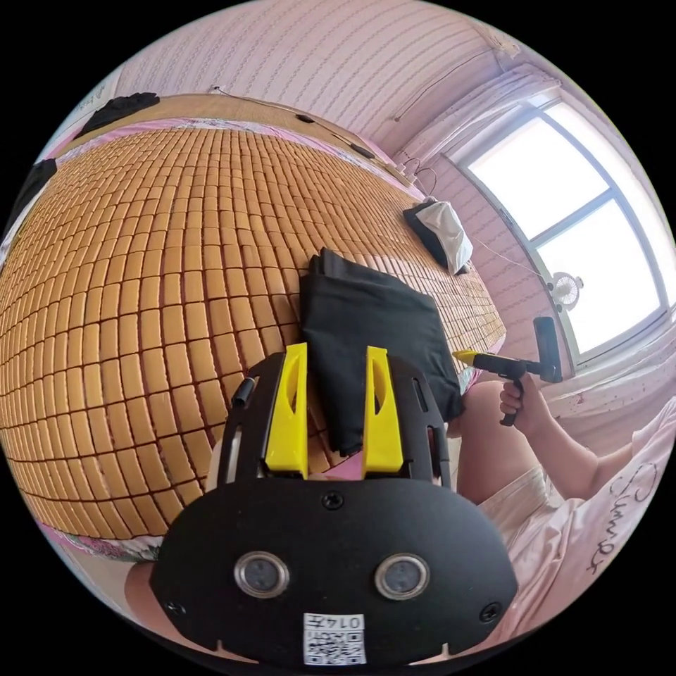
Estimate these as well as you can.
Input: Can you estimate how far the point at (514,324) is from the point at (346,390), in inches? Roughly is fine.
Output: 77
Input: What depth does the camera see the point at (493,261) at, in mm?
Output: 1397
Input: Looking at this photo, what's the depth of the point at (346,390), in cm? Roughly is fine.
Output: 23
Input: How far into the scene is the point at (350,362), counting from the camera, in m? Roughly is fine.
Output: 0.25
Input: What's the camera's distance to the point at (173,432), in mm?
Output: 138
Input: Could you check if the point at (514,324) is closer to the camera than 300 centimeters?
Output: yes
